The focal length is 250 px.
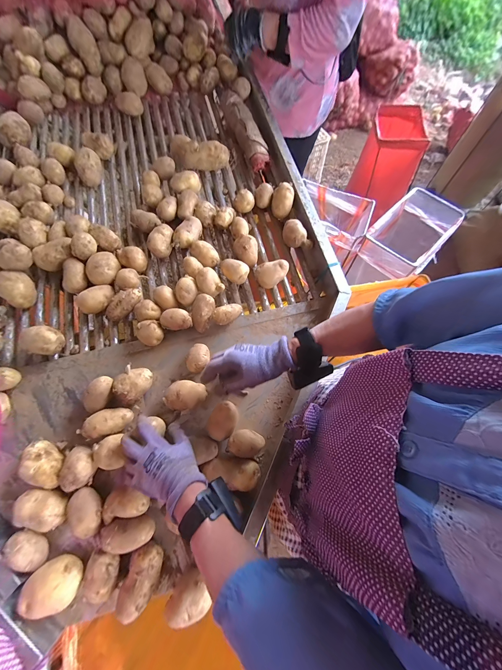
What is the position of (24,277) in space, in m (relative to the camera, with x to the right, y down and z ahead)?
(-0.483, -0.123, 0.529)

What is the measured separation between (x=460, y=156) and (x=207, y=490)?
6.758ft

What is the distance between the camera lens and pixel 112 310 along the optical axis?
1.713 feet

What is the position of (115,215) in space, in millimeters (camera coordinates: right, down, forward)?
(-359, -316, 658)

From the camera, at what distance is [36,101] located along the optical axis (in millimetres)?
710

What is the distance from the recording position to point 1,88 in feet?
2.376

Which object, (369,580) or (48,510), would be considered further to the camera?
(48,510)

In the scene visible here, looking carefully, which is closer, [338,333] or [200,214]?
[338,333]

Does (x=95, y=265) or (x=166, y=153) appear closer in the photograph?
(x=95, y=265)

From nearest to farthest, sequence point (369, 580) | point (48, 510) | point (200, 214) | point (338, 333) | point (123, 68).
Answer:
point (369, 580) < point (338, 333) < point (48, 510) < point (200, 214) < point (123, 68)

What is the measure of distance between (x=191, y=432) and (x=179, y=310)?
0.813 feet

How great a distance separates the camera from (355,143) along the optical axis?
2.002 metres

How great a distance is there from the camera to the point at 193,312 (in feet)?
1.745

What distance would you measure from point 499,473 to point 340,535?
13.7 centimetres

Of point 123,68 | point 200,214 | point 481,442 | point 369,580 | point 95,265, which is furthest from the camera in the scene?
point 123,68

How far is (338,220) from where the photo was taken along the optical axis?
1036mm

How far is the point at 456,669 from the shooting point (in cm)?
11.7

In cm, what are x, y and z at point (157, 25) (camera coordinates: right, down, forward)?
(-28.0, -93.0, 74.6)

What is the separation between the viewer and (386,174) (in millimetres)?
1199

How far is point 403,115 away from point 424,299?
1.360 metres

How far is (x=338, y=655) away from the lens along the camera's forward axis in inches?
7.89

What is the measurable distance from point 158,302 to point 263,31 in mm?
748

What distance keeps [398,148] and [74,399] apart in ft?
4.665
